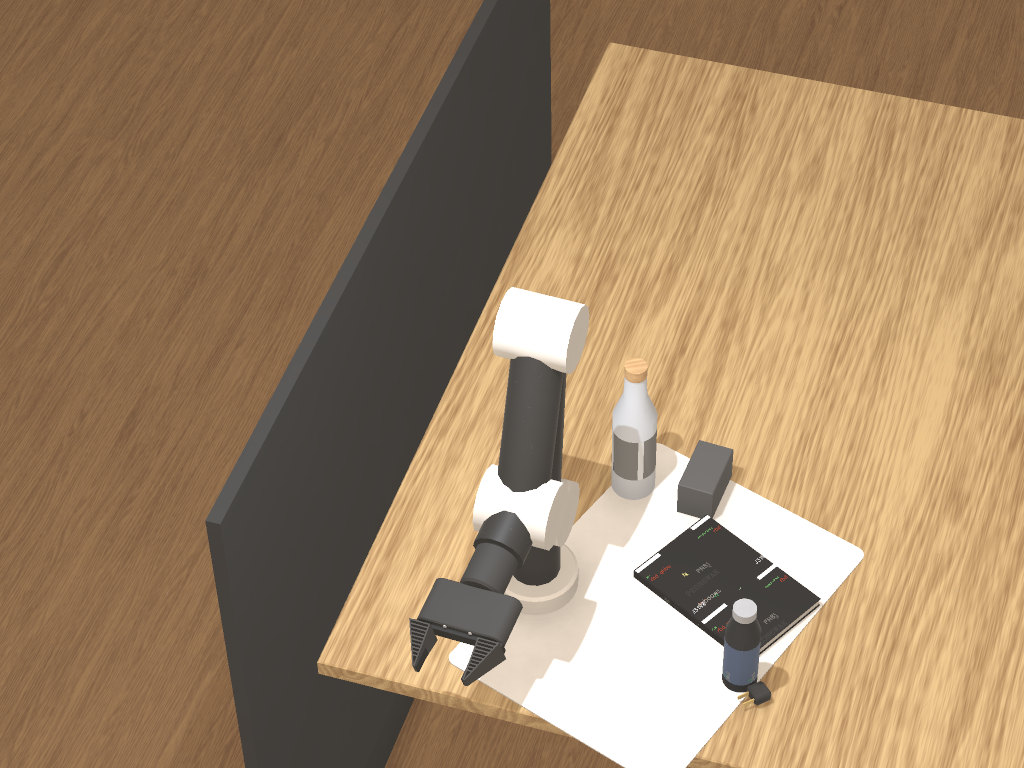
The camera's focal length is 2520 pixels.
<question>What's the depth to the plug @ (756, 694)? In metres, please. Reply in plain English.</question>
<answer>Roughly 3.18 m from the viewpoint.</answer>
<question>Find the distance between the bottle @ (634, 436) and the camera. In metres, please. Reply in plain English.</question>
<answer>3.35 m from the camera.</answer>
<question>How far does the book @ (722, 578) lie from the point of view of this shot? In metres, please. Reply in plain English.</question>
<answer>I'd estimate 3.32 m.</answer>
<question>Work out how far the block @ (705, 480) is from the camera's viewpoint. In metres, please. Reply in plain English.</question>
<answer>Approximately 3.38 m.</answer>
